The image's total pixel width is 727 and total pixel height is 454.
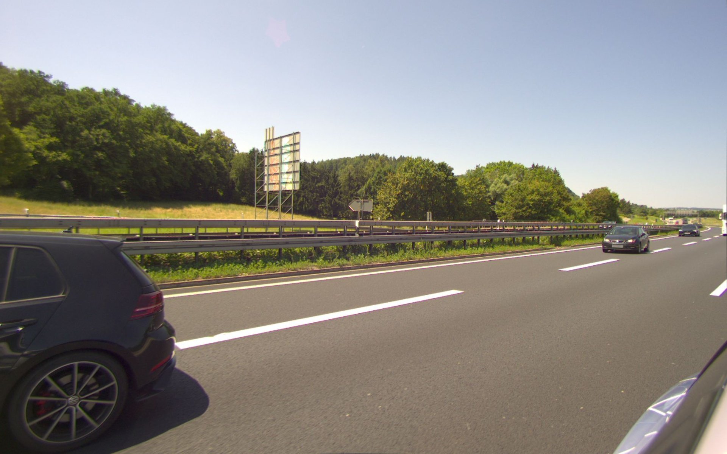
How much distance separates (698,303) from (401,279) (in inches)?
236

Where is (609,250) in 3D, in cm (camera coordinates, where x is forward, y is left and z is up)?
(2053, -1367, -146)

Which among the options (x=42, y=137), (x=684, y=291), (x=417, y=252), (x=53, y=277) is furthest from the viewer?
(x=42, y=137)

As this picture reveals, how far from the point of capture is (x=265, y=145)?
31.4m

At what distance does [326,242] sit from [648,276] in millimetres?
9567

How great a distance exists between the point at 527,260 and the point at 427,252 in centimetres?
392

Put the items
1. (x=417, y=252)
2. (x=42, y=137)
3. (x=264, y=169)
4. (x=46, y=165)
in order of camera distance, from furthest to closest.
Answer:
(x=42, y=137) → (x=46, y=165) → (x=264, y=169) → (x=417, y=252)

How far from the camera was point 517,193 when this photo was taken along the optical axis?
72580 mm

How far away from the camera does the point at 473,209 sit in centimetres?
5668

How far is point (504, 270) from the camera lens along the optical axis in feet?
39.1

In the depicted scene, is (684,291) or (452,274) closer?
(684,291)

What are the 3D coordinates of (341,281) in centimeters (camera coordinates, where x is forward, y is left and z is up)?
(978, 44, -148)

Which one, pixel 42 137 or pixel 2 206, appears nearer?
pixel 2 206

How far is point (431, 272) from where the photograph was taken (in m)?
11.6

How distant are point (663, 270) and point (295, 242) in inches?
463

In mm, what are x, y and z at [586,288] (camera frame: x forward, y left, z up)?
(8586, -5211, -1436)

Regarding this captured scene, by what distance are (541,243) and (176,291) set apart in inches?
890

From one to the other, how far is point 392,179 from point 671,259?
3708 centimetres

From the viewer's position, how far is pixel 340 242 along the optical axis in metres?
13.3

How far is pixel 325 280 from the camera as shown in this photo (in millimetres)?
10066

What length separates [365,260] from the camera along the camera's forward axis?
43.5ft

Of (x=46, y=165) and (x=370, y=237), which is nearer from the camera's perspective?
(x=370, y=237)

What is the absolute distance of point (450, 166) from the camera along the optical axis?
53327mm
